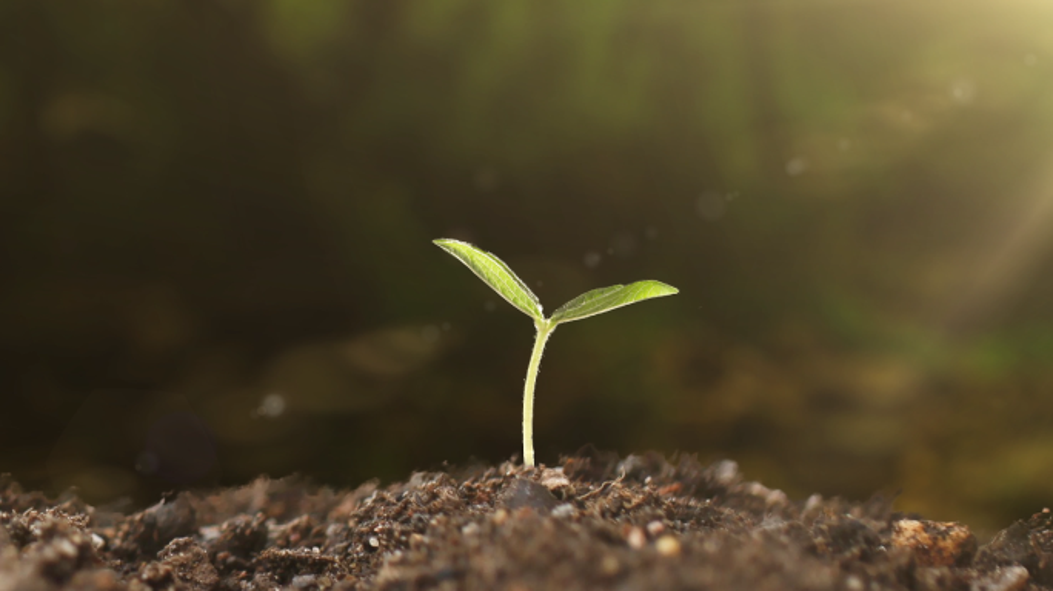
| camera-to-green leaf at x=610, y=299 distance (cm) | 20.8 |
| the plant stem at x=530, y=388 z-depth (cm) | 21.8 |
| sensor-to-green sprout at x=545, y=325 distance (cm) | 21.8 |
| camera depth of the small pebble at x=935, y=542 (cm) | 20.5 |
